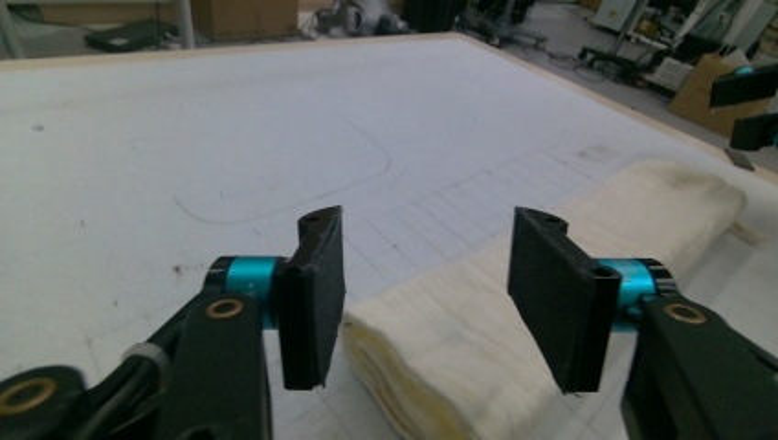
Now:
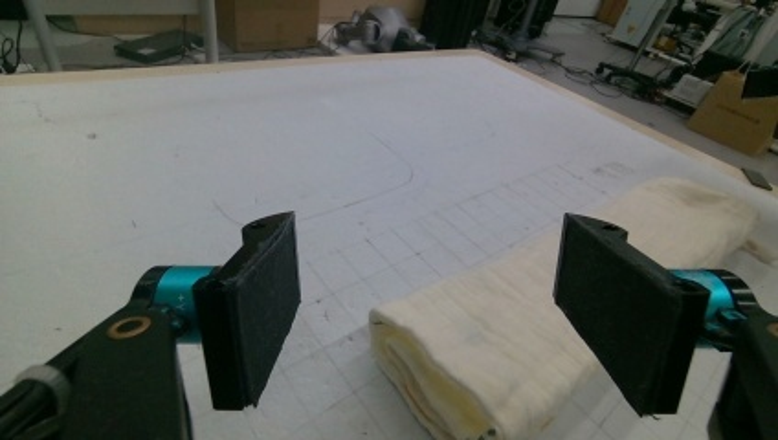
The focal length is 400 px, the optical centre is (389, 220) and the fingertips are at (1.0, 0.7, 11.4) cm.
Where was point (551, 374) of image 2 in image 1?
[535, 375]
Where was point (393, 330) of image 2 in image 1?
[364, 333]
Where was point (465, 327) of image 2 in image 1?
[442, 326]
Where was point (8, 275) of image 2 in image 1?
out of view
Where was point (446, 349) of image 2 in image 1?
[421, 352]
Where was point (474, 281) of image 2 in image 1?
[453, 275]
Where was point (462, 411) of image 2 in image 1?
[438, 420]
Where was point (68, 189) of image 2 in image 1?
[7, 187]
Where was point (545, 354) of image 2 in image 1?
[529, 353]
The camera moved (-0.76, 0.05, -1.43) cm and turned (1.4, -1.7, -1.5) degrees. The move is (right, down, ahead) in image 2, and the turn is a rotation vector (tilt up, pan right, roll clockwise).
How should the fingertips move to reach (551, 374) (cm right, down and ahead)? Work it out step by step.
Match in image 1: (535, 375)
Lens distortion: small
Corrected for the turn = (535, 375) rotated by (-1.4, 1.7, 1.5) degrees = (546, 392)
Shift in y = 392 - 374 = 18 px
Pixels from centre = 392 - 220 = 172 px
Depth = (focal length × move down - pixels from centre × move ahead) / shift = (400 × 0.05 - 172 × (-1.43)) / 18 = (20 - (-245.96)) / 18 = 265.96 / 18 = 14.8 cm
Right of the camera = (x - centre x) × depth / focal length = (551 - 389) × 14.8 / 400 = 6.0 cm
Down from the camera = (y - centre y) × depth / focal length = (374 - 220) × 14.8 / 400 = 5.7 cm
Offset = (right, down, depth) - fingertips = (6.0, 5.7, 14.8) - (1.0, 0.7, 11.4) = (5.0, 5.0, 3.4) cm
Between the fingers? no
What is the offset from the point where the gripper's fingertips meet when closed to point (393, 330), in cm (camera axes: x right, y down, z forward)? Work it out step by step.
Match in image 1: (364, 333)
Lens distortion: small
Corrected for the turn = (364, 333) rotated by (-1.4, 1.7, 1.5) degrees = (373, 343)
Shift in x = 373 - 393 = -20 px
Pixels from centre = 373 - 389 = -16 px
Depth = (focal length × move right - pixels from centre × move ahead) / shift = (400 × (-0.76) - (-16) × (-1.43)) / (-20) = (-304 - 22.88) / (-20) = -326.88 / (-20) = 16.3 cm
Right of the camera = (x - centre x) × depth / focal length = (393 - 389) × 16.3 / 400 = 0.2 cm
Down from the camera = (y - centre y) × depth / focal length = (330 - 220) × 16.3 / 400 = 4.5 cm
Offset = (right, down, depth) - fingertips = (0.2, 4.5, 16.3) - (1.0, 0.7, 11.4) = (-0.8, 3.8, 4.9) cm
Between the fingers? no
